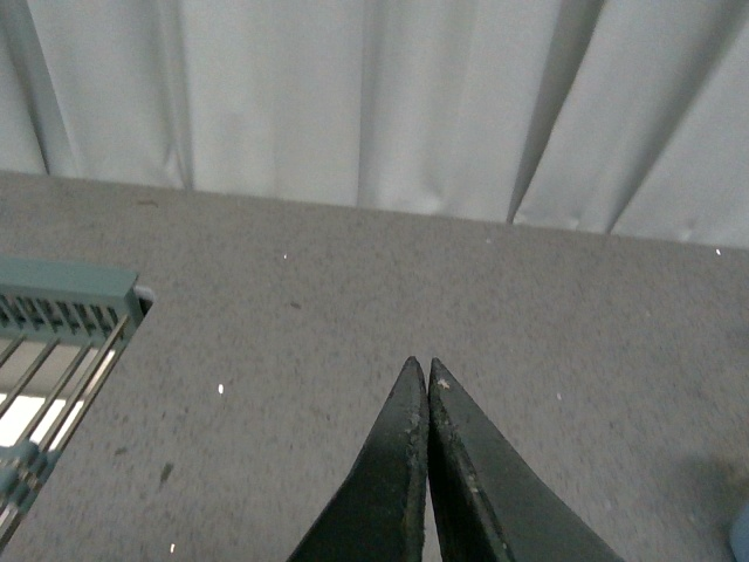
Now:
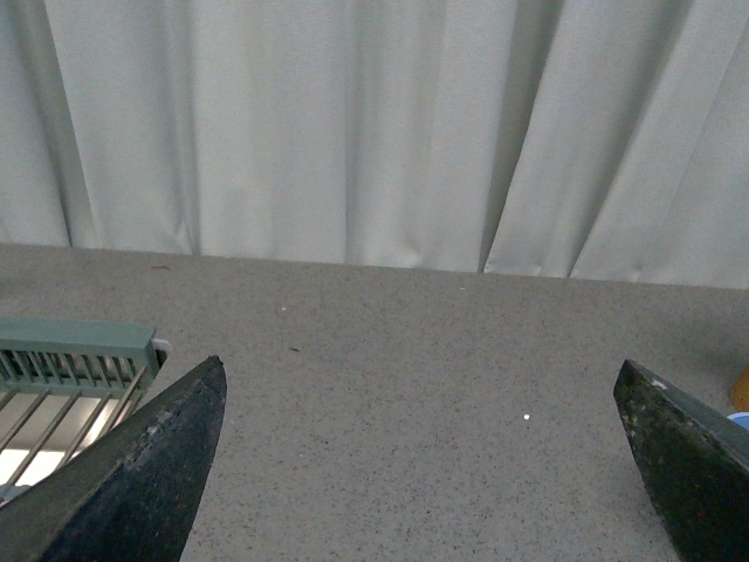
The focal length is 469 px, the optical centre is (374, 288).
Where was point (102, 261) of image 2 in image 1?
[82, 193]
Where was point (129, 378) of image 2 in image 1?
[110, 327]
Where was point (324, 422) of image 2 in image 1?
[326, 393]
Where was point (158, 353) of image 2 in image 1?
[141, 301]
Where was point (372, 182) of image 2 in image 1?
[392, 111]
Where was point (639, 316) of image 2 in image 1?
[688, 282]
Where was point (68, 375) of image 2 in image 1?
[43, 320]
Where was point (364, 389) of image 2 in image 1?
[373, 355]
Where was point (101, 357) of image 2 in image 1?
[78, 305]
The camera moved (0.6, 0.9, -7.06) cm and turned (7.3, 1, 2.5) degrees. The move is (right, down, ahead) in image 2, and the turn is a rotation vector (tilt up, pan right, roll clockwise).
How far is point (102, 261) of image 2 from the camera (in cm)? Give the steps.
Match in image 1: (82, 193)
Lens distortion: small
Corrected for the turn = (82, 193) rotated by (-7.3, -1, -2.5) degrees = (73, 266)
Disparity in x = 73 - 102 = -29 px
Pixels from centre = 73 - 374 = -301 px
Depth = (focal length * move right - pixels from centre * move ahead) / disparity = (469 * 0.6 - (-301) * (-7.06)) / (-29) = (281.4 - 2125.06) / (-29) = -1843.66 / (-29) = 63.6 cm
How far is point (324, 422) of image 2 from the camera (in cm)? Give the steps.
Match in image 1: (326, 393)
Lens distortion: small
Corrected for the turn = (326, 393) rotated by (-7.3, -1, -2.5) degrees = (322, 461)
Disparity in y = 461 - 422 = 39 px
Pixels from centre = 461 - 288 = 173 px
Depth = (focal length * move down - pixels from centre * move ahead) / disparity = (469 * 0.9 - 173 * (-7.06)) / 39 = (422.1 - (-1221.38)) / 39 = 1643.48 / 39 = 42.1 cm
